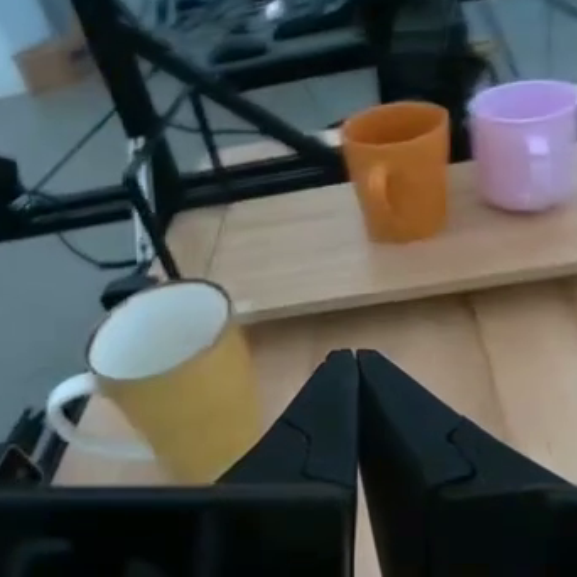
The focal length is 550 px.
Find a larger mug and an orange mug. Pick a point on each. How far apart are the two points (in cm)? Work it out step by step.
Larger mug: at (206, 409), depth ~ 33.3 cm
Orange mug: at (412, 166), depth ~ 42.7 cm
Difference across the image ~ 21.9 cm
Depth difference = 42.7 - 33.3 = 9.4 cm
Total distance = sqrt(difference across the image**2 + depth difference**2) = sqrt(21.9**2 + 9.4**2) = 23.8 cm
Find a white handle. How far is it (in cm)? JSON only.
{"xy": [75, 388], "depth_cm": 33.2}
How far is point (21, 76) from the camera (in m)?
4.637
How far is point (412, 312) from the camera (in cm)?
47.3
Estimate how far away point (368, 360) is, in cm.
10.0
